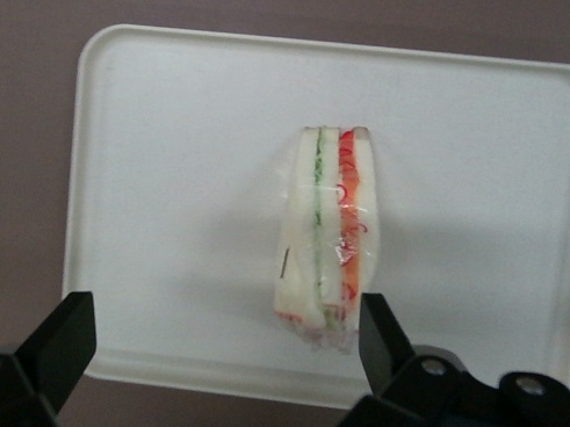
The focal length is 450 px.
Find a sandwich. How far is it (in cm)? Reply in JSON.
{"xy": [331, 239], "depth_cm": 26.5}
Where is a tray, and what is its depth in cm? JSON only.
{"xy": [181, 150], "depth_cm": 33.7}
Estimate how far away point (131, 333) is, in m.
0.346
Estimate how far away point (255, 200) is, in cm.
33.6
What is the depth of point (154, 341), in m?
0.345
